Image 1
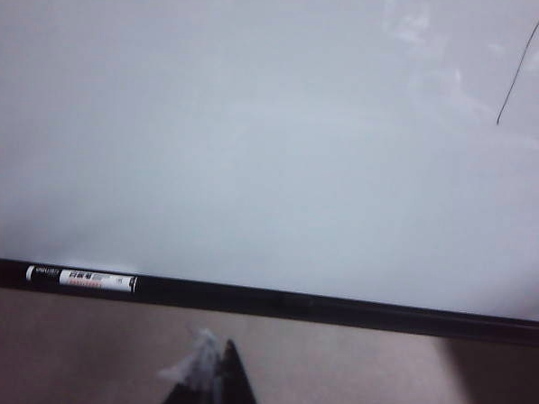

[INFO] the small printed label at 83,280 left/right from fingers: 0.187 m to the left
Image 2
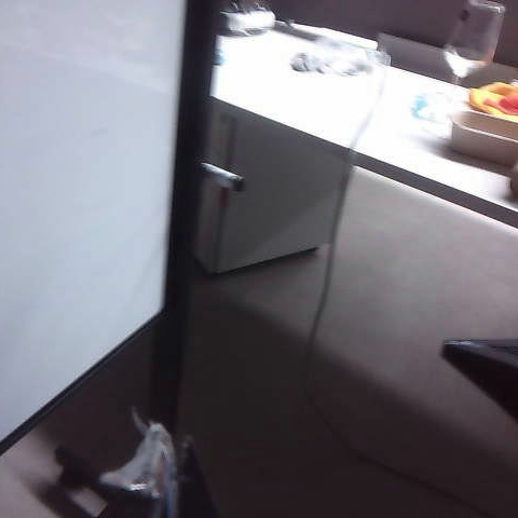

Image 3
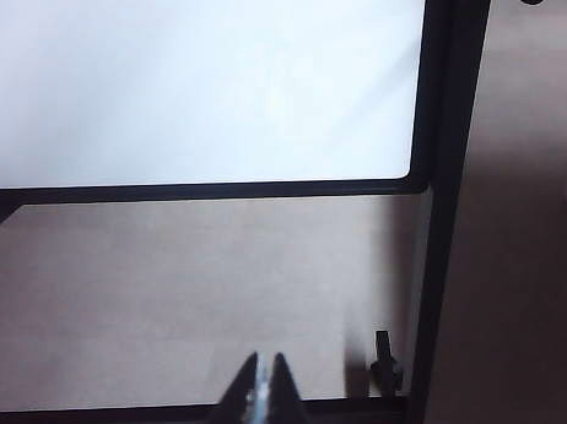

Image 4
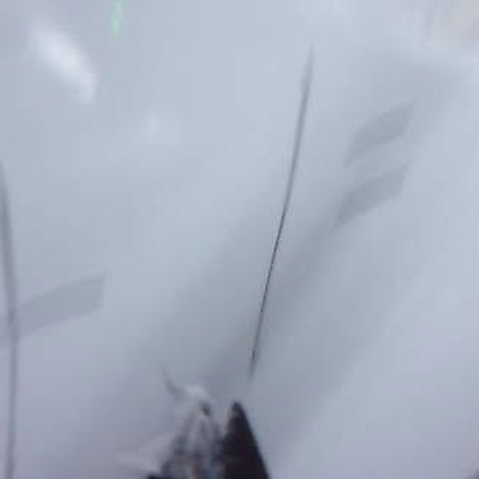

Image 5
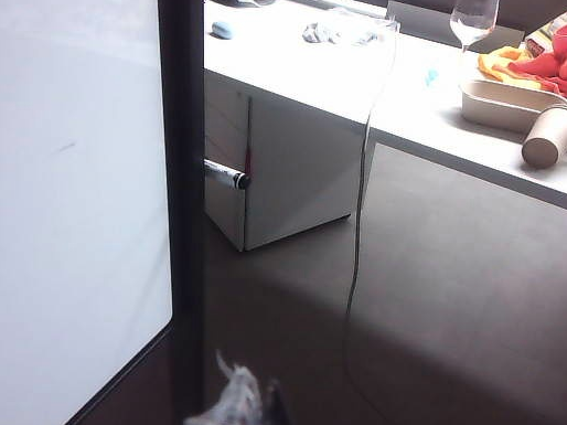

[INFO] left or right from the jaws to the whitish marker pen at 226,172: left
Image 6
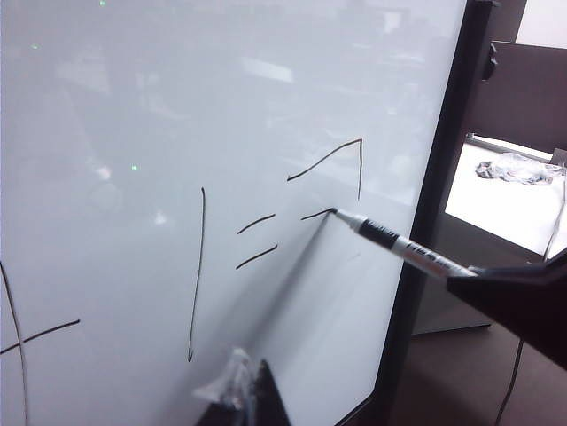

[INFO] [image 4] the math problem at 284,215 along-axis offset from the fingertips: 0.145 m
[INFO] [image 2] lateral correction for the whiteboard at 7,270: 0.148 m to the left
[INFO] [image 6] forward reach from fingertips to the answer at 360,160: 0.248 m
